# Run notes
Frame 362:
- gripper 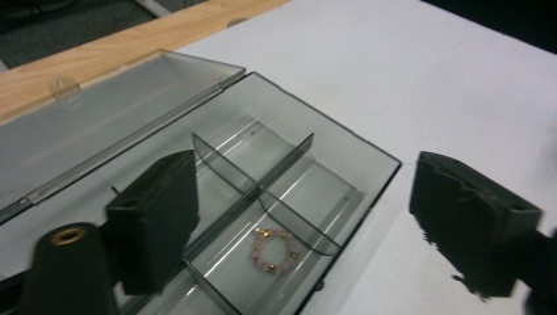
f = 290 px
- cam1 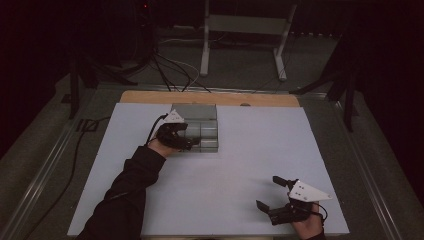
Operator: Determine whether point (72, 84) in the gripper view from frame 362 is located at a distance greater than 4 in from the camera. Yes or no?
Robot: yes
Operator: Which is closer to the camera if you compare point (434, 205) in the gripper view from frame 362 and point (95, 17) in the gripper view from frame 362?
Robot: point (434, 205) in the gripper view from frame 362
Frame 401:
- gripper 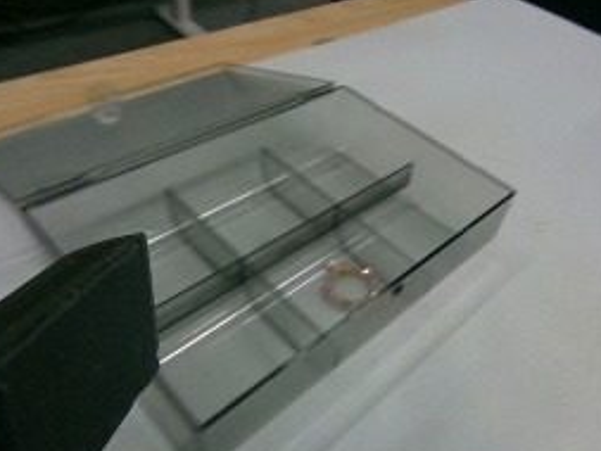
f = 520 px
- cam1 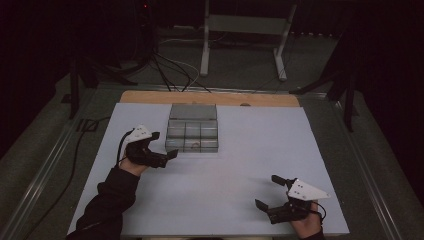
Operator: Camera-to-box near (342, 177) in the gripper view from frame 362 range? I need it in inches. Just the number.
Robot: 8.4
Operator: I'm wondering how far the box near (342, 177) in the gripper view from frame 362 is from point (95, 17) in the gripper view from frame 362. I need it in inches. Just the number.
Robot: 65.4
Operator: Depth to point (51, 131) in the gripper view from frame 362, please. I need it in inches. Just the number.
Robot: 8.4
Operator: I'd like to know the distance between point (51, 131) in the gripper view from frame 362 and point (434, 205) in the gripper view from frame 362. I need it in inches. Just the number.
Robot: 10.0
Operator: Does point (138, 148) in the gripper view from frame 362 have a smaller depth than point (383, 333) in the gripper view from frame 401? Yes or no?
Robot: yes
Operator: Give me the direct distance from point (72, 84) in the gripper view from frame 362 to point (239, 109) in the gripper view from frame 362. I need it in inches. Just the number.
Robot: 5.5
